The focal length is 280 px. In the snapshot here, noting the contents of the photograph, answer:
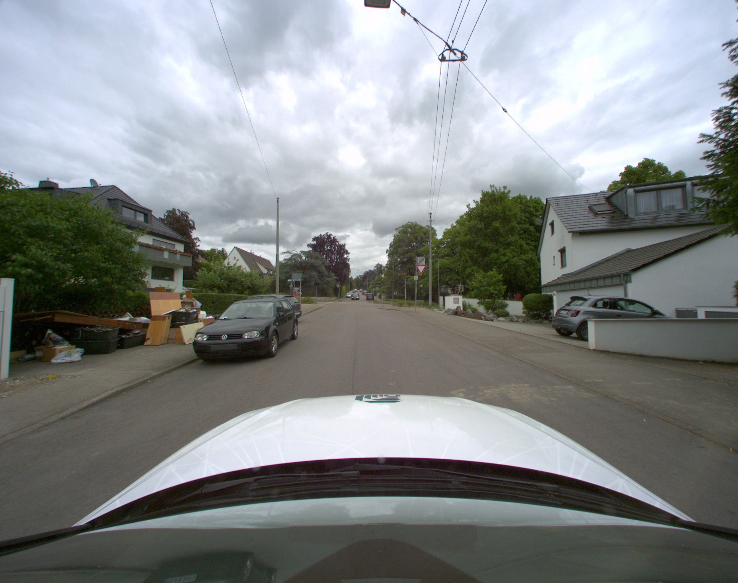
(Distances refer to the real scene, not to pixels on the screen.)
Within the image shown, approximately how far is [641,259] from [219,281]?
27331mm

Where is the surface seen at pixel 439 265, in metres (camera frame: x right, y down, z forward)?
(9.98, -3.71, 42.34)

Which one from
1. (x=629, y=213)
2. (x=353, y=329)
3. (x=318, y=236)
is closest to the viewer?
(x=353, y=329)

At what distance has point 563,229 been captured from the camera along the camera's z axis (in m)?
18.7

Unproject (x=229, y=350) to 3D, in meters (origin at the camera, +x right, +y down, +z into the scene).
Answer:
(-3.13, 1.30, 5.97)

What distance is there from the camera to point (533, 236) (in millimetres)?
38256

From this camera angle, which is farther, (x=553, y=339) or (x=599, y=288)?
(x=599, y=288)

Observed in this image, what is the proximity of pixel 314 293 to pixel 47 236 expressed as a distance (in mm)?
50606

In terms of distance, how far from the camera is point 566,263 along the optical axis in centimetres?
1871

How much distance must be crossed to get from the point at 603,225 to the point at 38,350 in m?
24.0

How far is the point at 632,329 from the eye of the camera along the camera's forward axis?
23.1 ft

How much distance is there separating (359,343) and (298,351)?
6.24ft

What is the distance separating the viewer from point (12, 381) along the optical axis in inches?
181

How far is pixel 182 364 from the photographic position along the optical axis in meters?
6.17

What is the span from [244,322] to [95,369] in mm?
2820

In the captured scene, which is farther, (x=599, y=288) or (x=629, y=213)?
(x=629, y=213)

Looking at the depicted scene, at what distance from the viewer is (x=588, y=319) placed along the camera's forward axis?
7131 mm

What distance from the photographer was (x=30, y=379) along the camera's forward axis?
4702mm

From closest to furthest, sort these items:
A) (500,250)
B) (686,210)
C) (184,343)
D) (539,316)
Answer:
1. (686,210)
2. (184,343)
3. (539,316)
4. (500,250)

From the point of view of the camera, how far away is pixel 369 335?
9870mm

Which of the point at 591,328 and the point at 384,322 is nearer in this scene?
the point at 591,328

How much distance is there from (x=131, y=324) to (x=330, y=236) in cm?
6901

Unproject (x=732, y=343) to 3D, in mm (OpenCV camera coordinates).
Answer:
(9318, 1369, 7183)
